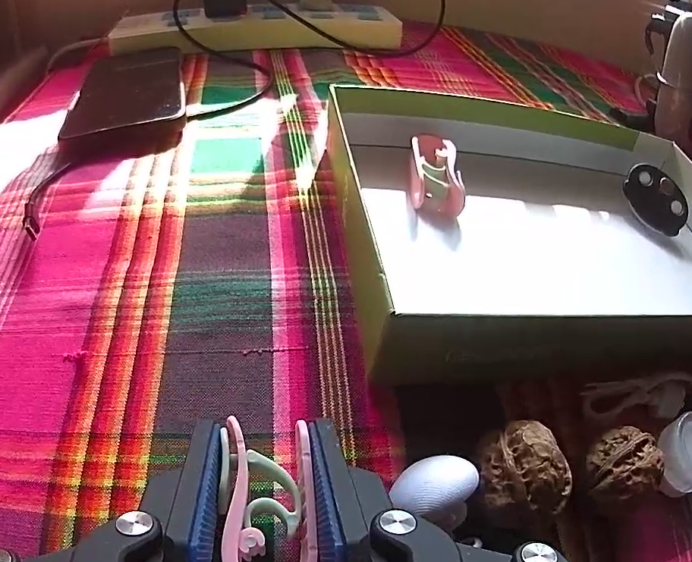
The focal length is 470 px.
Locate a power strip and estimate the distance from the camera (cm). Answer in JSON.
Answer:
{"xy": [262, 27], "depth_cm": 34.8}

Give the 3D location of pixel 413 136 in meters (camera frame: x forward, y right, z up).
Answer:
(0.242, 0.038, 0.077)

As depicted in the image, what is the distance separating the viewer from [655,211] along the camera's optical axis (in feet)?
0.752

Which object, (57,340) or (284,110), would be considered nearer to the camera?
(57,340)

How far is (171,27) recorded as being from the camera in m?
0.332

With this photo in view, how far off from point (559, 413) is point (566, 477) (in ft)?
0.131

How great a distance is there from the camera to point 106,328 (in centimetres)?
14.9

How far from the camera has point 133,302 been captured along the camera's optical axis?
159mm

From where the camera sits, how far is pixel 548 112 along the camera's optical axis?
0.777 feet

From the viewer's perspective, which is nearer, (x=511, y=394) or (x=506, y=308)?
(x=511, y=394)

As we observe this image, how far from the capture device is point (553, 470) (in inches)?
4.15

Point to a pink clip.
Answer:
(262, 527)

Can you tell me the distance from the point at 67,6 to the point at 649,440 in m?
0.589

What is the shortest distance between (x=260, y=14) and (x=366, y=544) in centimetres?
40.5

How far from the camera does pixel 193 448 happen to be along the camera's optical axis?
0.312 ft

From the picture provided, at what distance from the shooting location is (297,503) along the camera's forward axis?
0.354 feet

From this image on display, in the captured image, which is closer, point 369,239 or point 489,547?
point 489,547

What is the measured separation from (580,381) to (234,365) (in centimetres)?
12.5

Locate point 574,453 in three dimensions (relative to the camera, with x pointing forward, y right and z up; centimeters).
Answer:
(13.7, 7.9, -5.5)

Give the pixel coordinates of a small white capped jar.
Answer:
[690,463]
